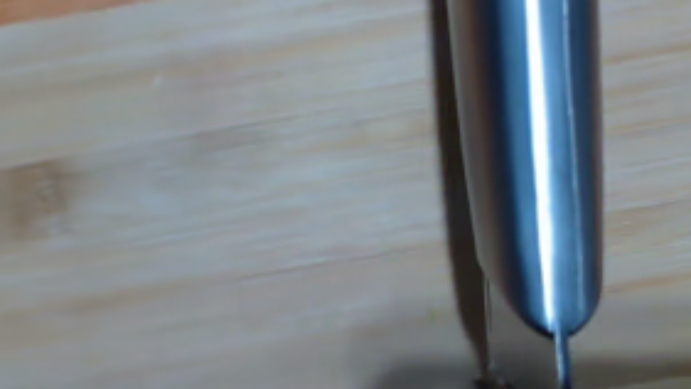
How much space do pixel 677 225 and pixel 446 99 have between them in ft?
0.215

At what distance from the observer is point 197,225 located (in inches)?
11.07

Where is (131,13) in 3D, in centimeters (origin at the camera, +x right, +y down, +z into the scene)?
(-5.5, -4.6, 28.3)

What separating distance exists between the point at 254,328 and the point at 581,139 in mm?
132

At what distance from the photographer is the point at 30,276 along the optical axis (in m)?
0.281

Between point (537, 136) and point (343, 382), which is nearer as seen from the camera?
point (537, 136)

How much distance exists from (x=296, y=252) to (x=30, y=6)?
0.101 m

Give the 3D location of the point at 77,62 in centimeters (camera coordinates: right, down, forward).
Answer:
(-6.9, -3.4, 28.2)

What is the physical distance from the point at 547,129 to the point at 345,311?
0.404 feet

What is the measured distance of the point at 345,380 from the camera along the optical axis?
0.918ft

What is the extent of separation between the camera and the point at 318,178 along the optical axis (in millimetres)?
281

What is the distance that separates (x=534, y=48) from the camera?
0.546 ft

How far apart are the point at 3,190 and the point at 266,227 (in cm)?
6.8

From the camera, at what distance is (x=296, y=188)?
28.1 centimetres

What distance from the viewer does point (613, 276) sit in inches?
11.06

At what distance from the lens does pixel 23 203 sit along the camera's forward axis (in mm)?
281

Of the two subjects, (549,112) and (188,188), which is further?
(188,188)

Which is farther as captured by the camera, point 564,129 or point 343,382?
point 343,382

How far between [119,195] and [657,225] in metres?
0.136

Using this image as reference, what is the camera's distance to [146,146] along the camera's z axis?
282 mm

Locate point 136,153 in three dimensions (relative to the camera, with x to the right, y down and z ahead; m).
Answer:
(-0.053, -0.010, 0.282)
